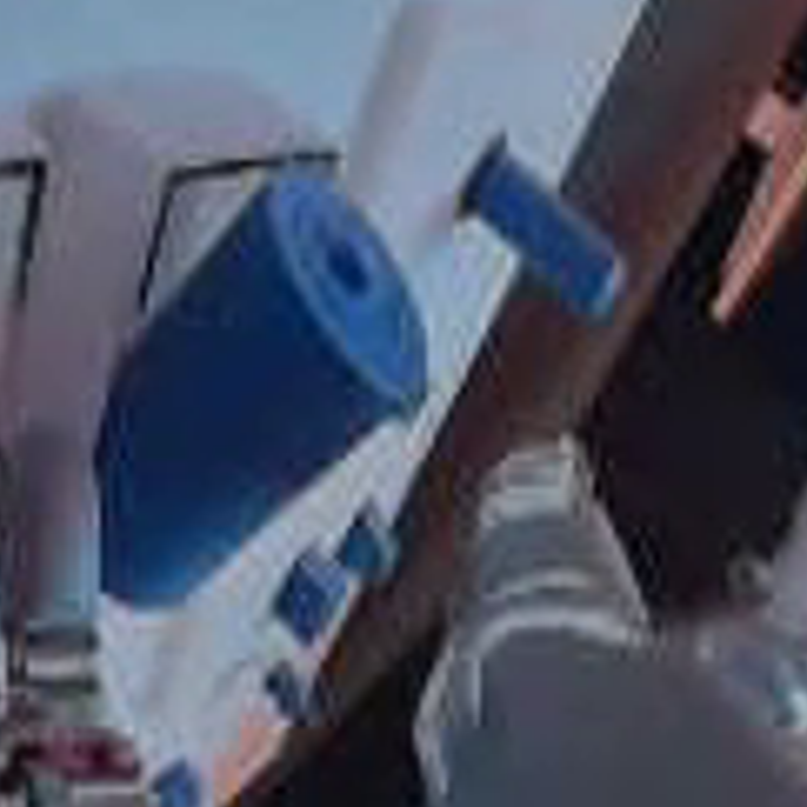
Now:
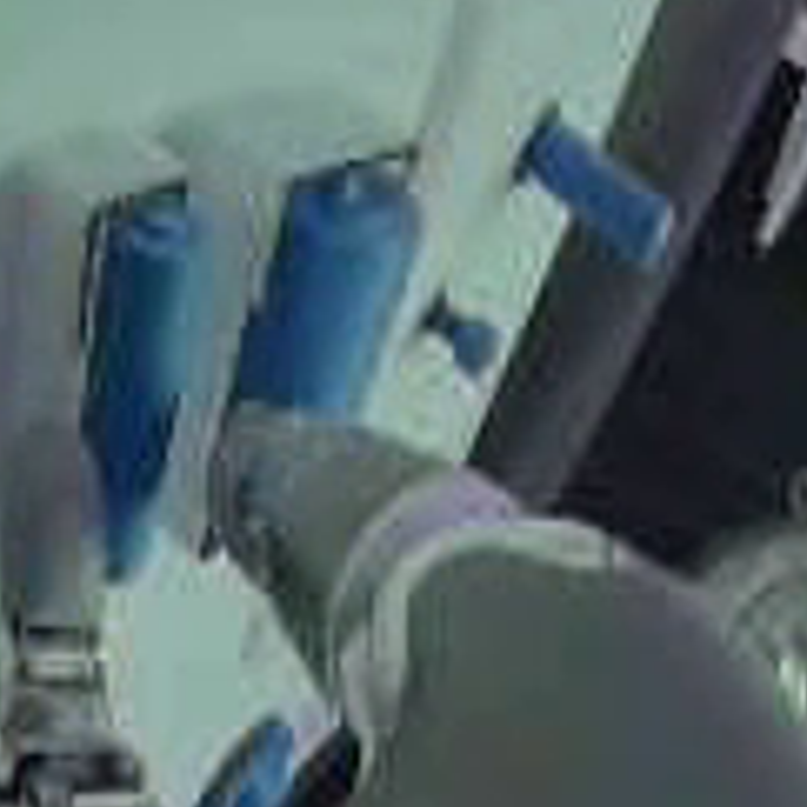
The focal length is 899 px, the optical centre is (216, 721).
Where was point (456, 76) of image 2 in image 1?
[392, 92]
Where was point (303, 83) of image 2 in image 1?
[213, 74]
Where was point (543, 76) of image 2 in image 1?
[490, 106]
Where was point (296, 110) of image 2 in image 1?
[197, 101]
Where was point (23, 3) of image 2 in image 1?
out of view
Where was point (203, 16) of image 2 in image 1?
out of view
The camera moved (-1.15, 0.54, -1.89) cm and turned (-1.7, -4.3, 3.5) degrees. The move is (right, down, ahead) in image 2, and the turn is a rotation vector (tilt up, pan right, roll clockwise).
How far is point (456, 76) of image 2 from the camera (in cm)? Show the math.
Match in image 1: (392, 92)
Lens distortion: too large to triangulate
Depth by eye ≈ 17.5 cm
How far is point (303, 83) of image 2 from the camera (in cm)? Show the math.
Match in image 1: (213, 74)
Lens distortion: too large to triangulate
Depth by eye ≈ 14.4 cm
